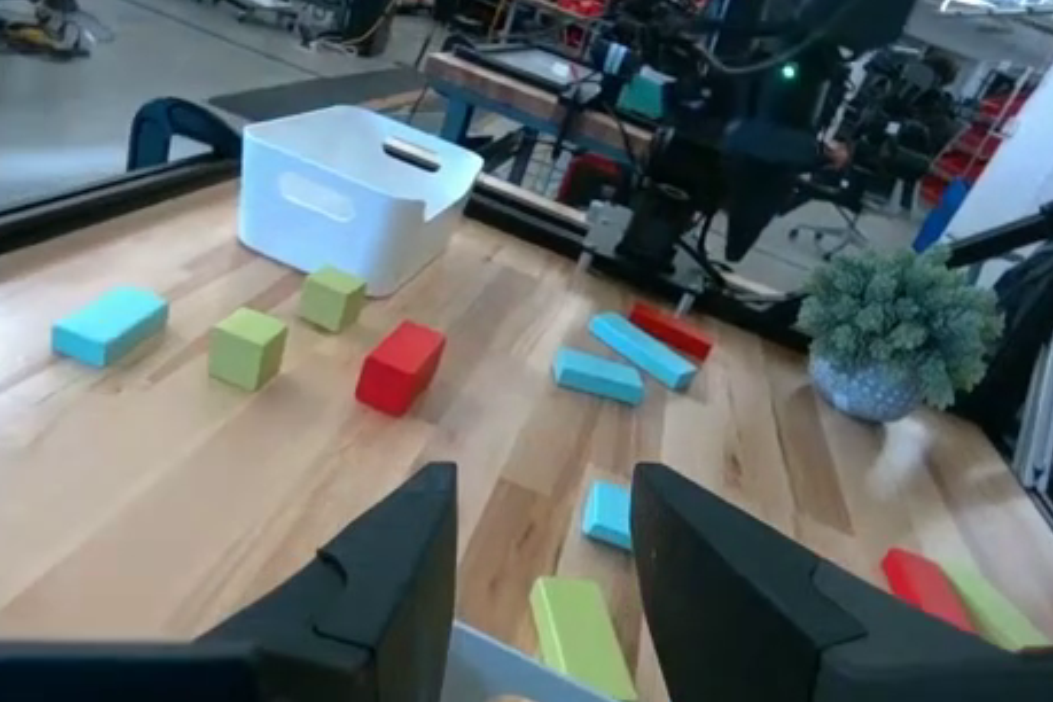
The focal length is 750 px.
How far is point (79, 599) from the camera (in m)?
0.254
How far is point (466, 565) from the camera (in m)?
0.329
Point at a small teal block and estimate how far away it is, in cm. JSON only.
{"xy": [95, 338], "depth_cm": 36.3}
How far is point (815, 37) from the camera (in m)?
0.495
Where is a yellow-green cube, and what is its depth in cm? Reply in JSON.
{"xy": [246, 338], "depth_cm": 38.0}
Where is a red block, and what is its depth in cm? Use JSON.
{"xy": [400, 365], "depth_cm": 40.5}
